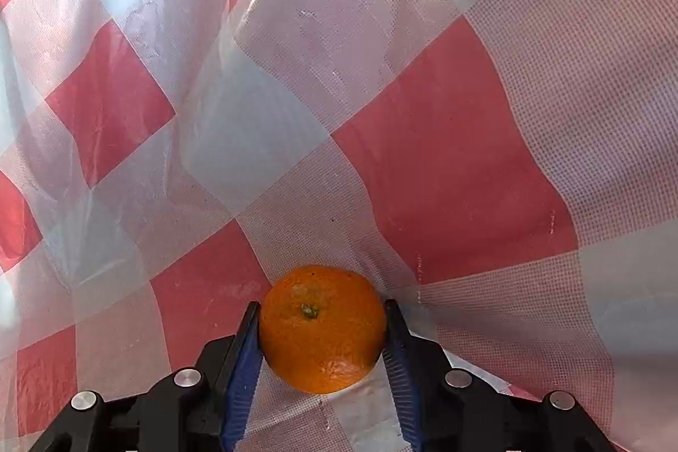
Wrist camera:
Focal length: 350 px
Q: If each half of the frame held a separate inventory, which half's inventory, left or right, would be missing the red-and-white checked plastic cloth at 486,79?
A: Left.
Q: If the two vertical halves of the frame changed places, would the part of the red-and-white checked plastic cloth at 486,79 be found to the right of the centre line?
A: No.
